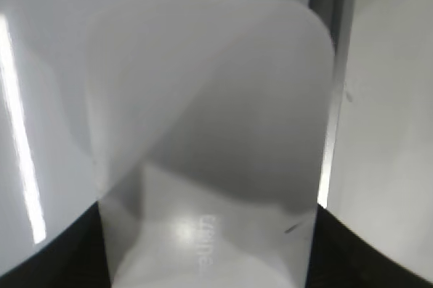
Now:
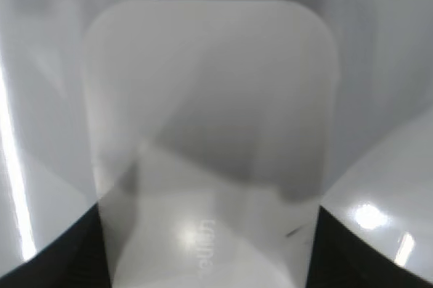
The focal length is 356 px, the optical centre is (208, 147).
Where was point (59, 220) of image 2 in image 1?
[2, 118]
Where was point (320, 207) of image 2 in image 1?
on the gripper
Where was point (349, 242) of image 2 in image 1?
on the gripper
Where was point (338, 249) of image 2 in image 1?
on the gripper
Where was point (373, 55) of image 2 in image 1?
out of view
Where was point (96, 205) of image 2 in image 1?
on the gripper
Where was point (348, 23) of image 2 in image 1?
out of view
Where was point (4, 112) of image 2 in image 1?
out of view
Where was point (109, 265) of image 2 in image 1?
on the gripper
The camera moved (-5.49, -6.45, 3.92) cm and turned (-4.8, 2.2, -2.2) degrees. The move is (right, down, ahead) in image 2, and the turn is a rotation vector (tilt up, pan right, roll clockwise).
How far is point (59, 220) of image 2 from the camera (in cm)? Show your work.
Match in image 1: (2, 118)
Lens distortion: small
Corrected for the turn = (2, 118) rotated by (4.8, -2.2, 2.2) degrees = (-17, 78)
Shift in y = 78 − 220 = -142 px
Pixels from centre = 78 − 147 = -69 px
Depth = (focal length × move down − pixels from centre × move ahead) / shift = (356 × (-6.45) − (-69) × 3.92) / (-142) = (-2296.2 − (-270.48)) / (-142) = -2025.72 / (-142) = 14.3 cm
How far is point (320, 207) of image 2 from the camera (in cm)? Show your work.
Match in image 1: it moves with the camera, so can't triangulate
Depth by eye ≈ 10.8 cm
